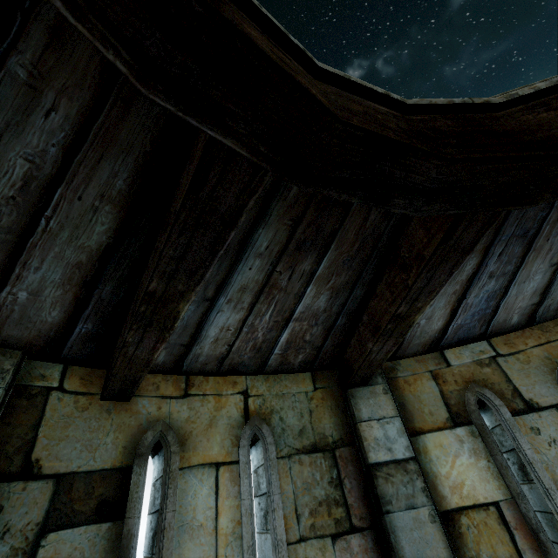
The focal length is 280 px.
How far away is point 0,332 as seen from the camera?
1.94m

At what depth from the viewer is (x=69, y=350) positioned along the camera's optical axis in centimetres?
224

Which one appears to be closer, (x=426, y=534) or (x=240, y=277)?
(x=240, y=277)

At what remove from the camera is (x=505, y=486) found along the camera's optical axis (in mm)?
2629

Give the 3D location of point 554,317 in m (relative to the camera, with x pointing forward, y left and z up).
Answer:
(3.14, -3.10, -0.44)

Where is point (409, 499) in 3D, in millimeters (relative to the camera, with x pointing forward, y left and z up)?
(2551, -1192, -2013)

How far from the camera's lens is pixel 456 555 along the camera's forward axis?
240 cm

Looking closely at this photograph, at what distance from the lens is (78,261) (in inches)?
61.2

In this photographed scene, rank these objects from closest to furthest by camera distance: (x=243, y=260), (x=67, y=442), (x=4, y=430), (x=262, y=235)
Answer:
(x=262, y=235), (x=243, y=260), (x=4, y=430), (x=67, y=442)

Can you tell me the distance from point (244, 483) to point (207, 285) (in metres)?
1.91

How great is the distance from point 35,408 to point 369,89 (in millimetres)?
3036

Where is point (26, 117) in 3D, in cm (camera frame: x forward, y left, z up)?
(100, 91, 58)

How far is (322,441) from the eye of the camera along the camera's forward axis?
9.58 ft

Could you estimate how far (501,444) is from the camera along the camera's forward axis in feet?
9.92

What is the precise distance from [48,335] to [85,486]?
45.5 inches

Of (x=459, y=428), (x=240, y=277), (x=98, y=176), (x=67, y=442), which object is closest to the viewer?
(x=98, y=176)

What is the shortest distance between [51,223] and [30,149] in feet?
1.24

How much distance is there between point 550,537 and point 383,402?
5.94ft

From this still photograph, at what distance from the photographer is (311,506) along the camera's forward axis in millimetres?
2561

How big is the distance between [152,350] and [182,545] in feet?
5.25

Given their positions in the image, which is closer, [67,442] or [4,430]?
[4,430]

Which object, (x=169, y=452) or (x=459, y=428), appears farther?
(x=459, y=428)

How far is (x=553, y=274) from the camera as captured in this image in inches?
94.1
